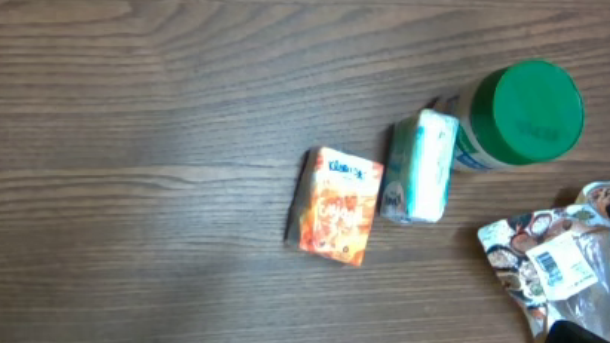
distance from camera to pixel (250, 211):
352mm
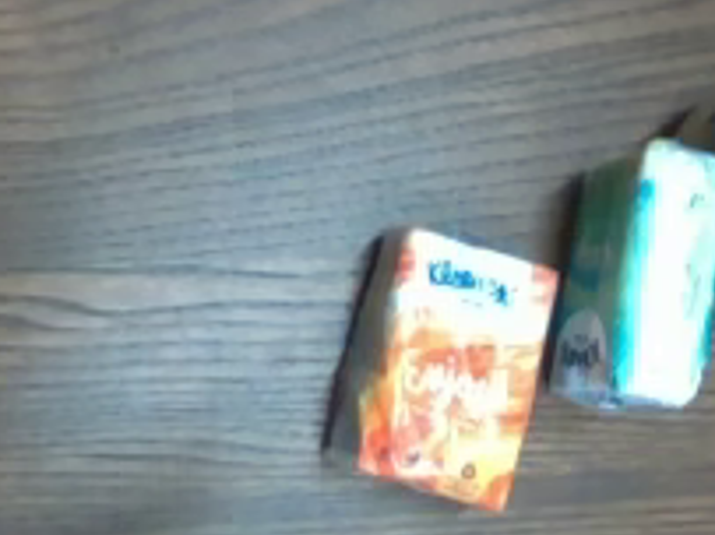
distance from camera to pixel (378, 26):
376mm
